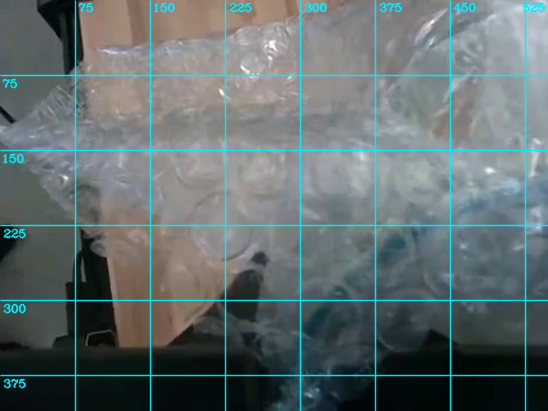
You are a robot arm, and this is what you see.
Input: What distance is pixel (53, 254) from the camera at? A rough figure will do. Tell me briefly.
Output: The camera is 106 cm from pixel (53, 254).
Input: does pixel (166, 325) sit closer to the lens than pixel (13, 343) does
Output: yep
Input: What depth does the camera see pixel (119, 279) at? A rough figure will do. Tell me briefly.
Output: I'd say 32 cm.
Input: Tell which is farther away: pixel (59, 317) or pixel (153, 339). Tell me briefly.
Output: Pixel (59, 317) is the farther one.
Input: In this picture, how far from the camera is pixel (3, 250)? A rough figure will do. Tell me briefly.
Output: Estimated at 104 cm.
